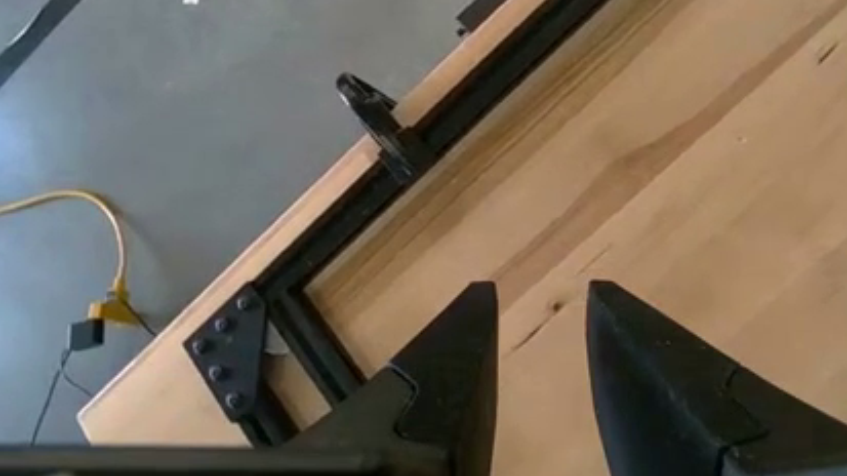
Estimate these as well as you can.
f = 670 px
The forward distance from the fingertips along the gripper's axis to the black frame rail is 0.260 m.
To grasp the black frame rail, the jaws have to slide left.
